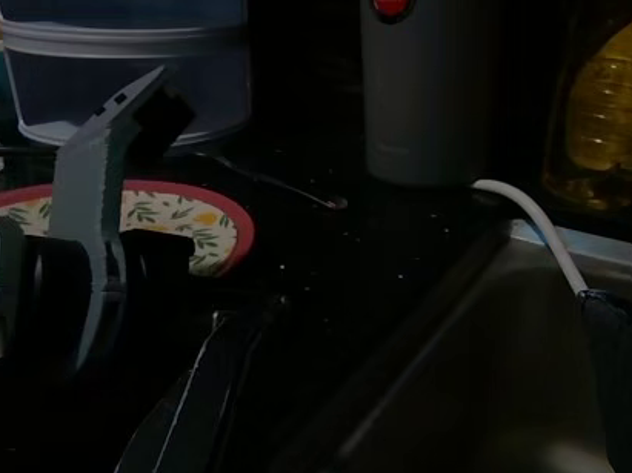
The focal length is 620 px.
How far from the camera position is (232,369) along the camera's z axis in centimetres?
8.5

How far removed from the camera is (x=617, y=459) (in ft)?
0.29

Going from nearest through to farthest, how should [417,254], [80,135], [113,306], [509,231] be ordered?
[113,306], [80,135], [417,254], [509,231]

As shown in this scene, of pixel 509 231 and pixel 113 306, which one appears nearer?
pixel 113 306

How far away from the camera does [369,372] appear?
0.32 meters

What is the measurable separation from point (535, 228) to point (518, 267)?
0.151 feet

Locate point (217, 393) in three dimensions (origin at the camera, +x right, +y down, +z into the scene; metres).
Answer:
(-0.012, 0.020, 0.081)

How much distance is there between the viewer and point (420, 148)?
0.49 metres

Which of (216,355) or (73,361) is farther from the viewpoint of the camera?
(73,361)

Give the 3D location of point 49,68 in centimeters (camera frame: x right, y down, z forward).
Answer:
(-24.4, -15.6, 59.3)

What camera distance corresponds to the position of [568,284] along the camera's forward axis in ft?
1.46

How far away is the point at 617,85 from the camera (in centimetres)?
44.5

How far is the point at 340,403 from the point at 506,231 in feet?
0.81

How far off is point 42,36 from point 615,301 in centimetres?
58.7

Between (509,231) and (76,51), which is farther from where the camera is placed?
(76,51)

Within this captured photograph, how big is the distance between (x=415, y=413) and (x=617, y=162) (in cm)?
26.5

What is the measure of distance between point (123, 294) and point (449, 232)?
26.5 centimetres

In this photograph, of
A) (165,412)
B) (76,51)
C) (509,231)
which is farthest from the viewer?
(76,51)

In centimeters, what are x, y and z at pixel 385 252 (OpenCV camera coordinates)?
(4.7, 1.1, 41.3)

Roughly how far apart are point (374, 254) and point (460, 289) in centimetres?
6.4

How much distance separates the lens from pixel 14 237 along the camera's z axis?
22.8 centimetres

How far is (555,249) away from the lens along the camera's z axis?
0.45m

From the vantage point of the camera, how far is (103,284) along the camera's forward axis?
23.6cm
